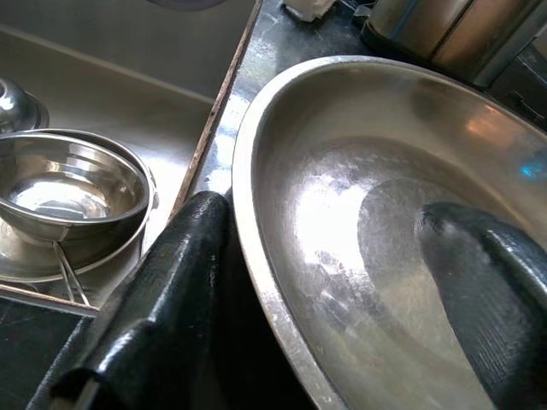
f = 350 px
Input: Quick one: how much further out is the spot at (99, 125) than the spot at (417, 360)?
Output: 30.5 centimeters
Input: Depth to the spot at (89, 173), please.
Output: 34.5 centimeters
Input: How far off is the spot at (54, 86) from whoever took this picture?
Output: 42.3 centimeters
Input: Depth to the spot at (458, 191), please.
Output: 17.0 centimeters
Input: In this picture, how far from the camera is the spot at (214, 223)?
Output: 7.8 centimeters
